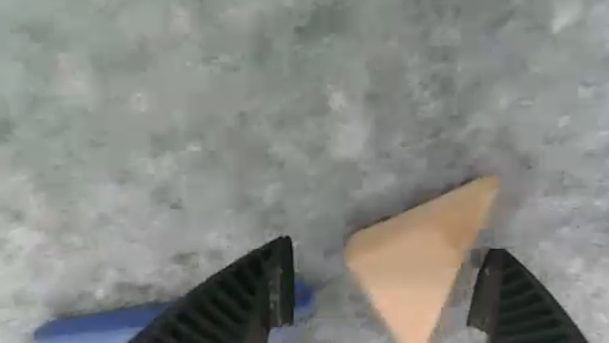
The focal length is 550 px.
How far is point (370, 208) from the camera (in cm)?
12.3
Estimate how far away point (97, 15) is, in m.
0.109
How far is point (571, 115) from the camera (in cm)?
11.4
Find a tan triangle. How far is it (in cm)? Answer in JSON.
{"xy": [403, 259], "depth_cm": 12.1}
